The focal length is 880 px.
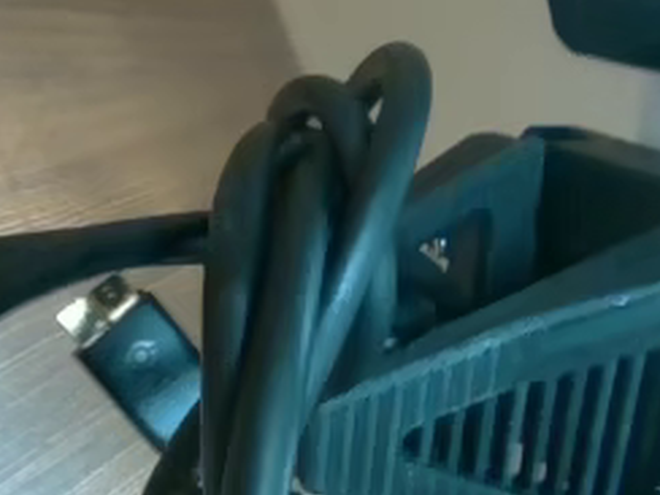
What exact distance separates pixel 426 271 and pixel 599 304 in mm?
40

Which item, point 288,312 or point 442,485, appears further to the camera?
point 442,485

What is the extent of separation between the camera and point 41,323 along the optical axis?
41.0 centimetres

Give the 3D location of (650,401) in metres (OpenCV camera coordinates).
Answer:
(0.049, 0.024, 0.142)

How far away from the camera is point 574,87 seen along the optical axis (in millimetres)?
785

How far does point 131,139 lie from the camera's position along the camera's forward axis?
53.2 centimetres

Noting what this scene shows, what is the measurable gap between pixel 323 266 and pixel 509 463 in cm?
6.4

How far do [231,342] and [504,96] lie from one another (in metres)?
0.76

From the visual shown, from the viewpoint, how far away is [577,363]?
13.2cm

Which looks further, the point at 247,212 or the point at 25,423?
the point at 25,423

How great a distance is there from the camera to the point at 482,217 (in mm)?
179

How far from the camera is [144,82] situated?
1.857 ft

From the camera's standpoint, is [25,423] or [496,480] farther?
[25,423]

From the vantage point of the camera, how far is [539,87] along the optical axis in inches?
31.28

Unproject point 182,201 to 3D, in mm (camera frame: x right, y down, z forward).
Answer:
(-97, -30, 566)

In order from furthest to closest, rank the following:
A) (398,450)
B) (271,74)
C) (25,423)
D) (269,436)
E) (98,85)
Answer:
1. (271,74)
2. (98,85)
3. (25,423)
4. (398,450)
5. (269,436)

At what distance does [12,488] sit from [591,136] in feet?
0.93

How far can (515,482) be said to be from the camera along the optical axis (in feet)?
0.46

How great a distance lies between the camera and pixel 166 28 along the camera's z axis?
0.62m

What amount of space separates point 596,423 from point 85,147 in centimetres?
39.9

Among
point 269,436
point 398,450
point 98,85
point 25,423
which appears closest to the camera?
point 269,436

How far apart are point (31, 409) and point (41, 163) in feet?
0.43

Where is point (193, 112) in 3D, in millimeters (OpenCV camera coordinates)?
(-98, -97, 618)
